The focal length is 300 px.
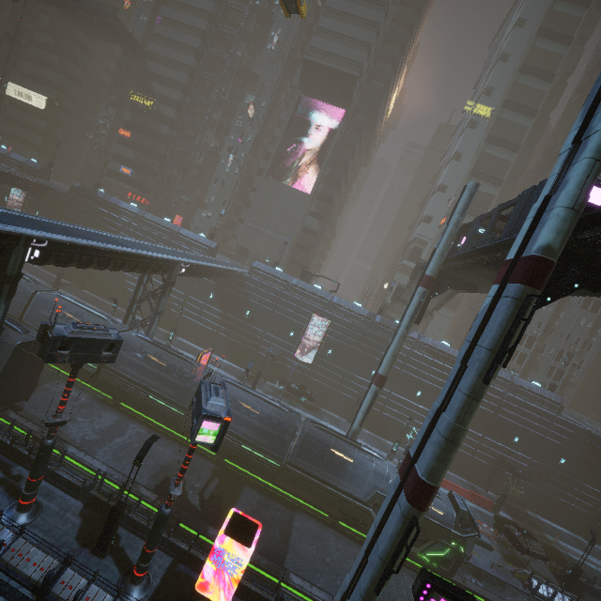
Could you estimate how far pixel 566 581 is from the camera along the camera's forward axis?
24.5 m

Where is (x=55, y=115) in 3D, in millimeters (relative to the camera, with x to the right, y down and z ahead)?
(-47216, -35616, 58000)

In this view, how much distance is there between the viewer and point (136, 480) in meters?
19.3

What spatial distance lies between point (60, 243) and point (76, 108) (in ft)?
218

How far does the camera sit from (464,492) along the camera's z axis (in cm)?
3259

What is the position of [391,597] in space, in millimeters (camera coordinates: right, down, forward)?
(5725, 18777, 18984)

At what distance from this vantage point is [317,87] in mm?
48000

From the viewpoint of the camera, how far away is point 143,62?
5169cm

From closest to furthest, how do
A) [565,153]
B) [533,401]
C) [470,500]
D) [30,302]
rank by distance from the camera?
[565,153]
[30,302]
[470,500]
[533,401]

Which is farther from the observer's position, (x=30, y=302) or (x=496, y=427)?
(x=496, y=427)

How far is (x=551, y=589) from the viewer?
2331 cm

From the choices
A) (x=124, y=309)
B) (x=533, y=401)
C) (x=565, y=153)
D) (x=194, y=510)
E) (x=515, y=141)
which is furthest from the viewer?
(x=515, y=141)

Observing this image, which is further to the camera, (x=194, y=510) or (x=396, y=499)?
(x=194, y=510)

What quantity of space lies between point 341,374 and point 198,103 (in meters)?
52.6

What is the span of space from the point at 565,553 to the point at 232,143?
2747 inches

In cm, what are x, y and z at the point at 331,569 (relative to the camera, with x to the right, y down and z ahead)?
(200, 1712, 1912)

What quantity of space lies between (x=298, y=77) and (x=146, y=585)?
64.8m

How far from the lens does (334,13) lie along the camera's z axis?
45344 millimetres

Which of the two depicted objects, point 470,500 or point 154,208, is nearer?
point 470,500

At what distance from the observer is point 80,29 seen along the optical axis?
170 feet

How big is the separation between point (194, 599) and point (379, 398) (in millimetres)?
29559

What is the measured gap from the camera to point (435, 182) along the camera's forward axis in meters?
62.7

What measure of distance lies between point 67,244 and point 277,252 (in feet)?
119
